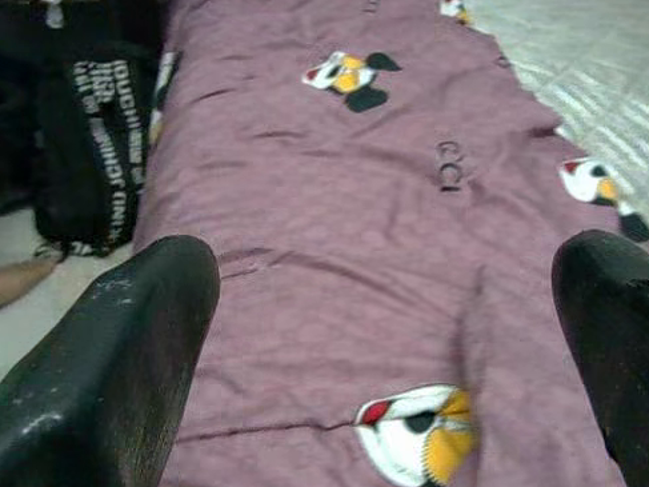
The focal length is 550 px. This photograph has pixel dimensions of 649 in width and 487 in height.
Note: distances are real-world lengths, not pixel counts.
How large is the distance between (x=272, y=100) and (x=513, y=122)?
27.5 centimetres

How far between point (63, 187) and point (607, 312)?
1044 mm

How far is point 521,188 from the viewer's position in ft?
1.61

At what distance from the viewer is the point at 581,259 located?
8.9 centimetres

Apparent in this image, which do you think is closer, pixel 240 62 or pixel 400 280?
pixel 400 280

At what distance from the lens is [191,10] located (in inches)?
33.22

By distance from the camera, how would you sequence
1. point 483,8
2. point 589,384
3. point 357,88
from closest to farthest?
point 589,384 < point 357,88 < point 483,8

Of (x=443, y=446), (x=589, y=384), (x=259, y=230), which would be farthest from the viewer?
(x=259, y=230)

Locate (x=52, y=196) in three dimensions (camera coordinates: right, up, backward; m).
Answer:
(-0.483, 0.083, -0.987)

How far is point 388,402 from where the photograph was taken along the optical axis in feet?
1.08

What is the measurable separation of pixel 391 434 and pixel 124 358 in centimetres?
27.7

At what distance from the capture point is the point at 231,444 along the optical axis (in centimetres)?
31.5

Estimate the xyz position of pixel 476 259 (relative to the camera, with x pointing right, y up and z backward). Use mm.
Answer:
(123, -13, -432)

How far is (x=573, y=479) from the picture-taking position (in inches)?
9.52

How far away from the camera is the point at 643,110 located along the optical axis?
67.4 centimetres

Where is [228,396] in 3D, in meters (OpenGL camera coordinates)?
(-0.059, -0.095, -0.339)

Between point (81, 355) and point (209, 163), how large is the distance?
49.3 centimetres

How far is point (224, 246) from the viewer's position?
0.44 m

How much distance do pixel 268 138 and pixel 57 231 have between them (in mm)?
609

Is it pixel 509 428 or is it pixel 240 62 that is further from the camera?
pixel 240 62

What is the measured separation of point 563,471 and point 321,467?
0.13 m

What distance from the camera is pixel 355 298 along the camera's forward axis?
396 millimetres
